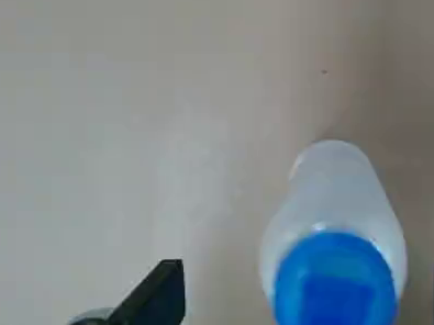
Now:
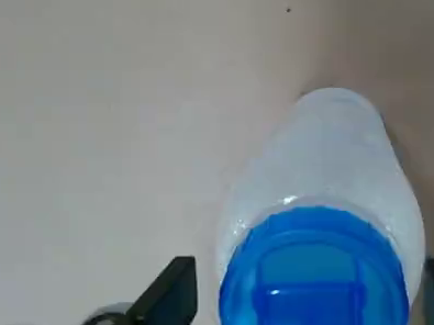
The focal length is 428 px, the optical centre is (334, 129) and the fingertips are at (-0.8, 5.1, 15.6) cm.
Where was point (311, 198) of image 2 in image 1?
[338, 226]
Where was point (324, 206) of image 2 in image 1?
[346, 233]
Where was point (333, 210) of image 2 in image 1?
[352, 235]
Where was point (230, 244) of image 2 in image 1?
[280, 249]
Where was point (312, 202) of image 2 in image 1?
[339, 229]
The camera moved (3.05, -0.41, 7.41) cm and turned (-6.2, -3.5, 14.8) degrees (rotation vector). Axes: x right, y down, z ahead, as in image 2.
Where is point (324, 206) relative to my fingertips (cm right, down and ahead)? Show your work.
In image 1: (346, 233)
Lens distortion: small
With the camera's turn undone = (346, 233) rotated by (6.2, 3.5, -14.8) degrees = (391, 176)
Parallax in x = 391 − 324 = 67 px
Pixels from centre = 391 − 334 = 57 px
Depth = (focal length × move right − pixels from centre × move ahead) / parallax = (428 × 3.05 − 57 × 7.41) / 67 = (1305.4 − 422.37) / 67 = 883.03 / 67 = 13.2 cm
Right of the camera = (x − centre x) × depth / focal length = (324 − 334) × 13.2 / 428 = -0.3 cm
Down from the camera = (y − centre y) × depth / focal length = (206 − 129) × 13.2 / 428 = 2.4 cm
Offset = (right, down, depth) − fingertips = (-0.3, 2.4, 13.2) − (-0.8, 5.1, 15.6) = (0.5, -2.7, -2.4) cm
Would the fingertips close on that exact spot? no
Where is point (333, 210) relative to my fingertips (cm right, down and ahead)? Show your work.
In image 1: (352, 235)
Lens distortion: small
With the camera's turn undone = (352, 235) rotated by (6.2, 3.5, -14.8) degrees = (398, 177)
Parallax in x = 398 − 333 = 65 px
Pixels from centre = 398 − 334 = 64 px
Depth = (focal length × move right − pixels from centre × move ahead) / parallax = (428 × 3.05 − 64 × 7.41) / 65 = (1305.4 − 474.24) / 65 = 831.16 / 65 = 12.8 cm
Right of the camera = (x − centre x) × depth / focal length = (333 − 334) × 12.8 / 428 = 0.0 cm
Down from the camera = (y − centre y) × depth / focal length = (210 − 129) × 12.8 / 428 = 2.4 cm
Offset = (right, down, depth) − fingertips = (0.0, 2.4, 12.8) − (-0.8, 5.1, 15.6) = (0.8, -2.7, -2.8) cm
Would the fingertips close on that exact spot? no
